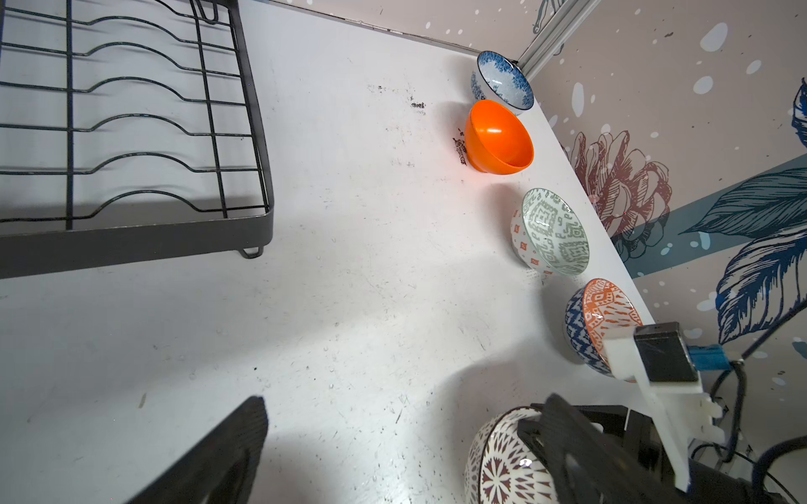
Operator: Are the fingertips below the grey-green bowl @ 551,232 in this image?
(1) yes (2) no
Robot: (1) yes
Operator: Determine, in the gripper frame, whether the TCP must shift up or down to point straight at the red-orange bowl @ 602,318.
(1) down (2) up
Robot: (1) down
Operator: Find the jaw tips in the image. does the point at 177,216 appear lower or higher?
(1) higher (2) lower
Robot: (1) higher
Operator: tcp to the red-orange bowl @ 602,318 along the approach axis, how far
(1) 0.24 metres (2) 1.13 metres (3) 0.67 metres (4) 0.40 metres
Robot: (1) 0.24 metres
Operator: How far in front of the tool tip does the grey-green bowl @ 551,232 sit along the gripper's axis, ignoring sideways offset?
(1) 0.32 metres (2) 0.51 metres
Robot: (1) 0.32 metres
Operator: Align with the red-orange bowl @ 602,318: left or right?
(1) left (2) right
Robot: (2) right
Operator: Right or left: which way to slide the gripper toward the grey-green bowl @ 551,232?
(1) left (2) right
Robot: (2) right
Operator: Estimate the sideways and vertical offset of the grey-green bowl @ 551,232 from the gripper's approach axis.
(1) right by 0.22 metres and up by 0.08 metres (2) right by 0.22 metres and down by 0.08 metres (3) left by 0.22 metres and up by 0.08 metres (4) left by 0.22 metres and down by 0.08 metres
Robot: (2) right by 0.22 metres and down by 0.08 metres
